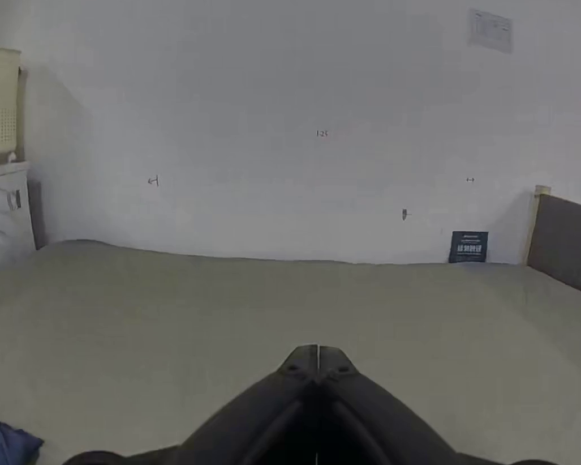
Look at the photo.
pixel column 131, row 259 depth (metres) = 1.080
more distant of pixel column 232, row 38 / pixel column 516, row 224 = pixel column 516, row 224
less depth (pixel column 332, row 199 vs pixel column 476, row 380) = pixel column 476, row 380
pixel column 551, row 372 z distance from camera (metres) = 0.495
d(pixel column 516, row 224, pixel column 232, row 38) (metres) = 1.391
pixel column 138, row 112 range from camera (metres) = 1.107
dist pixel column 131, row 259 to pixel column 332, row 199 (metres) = 0.770
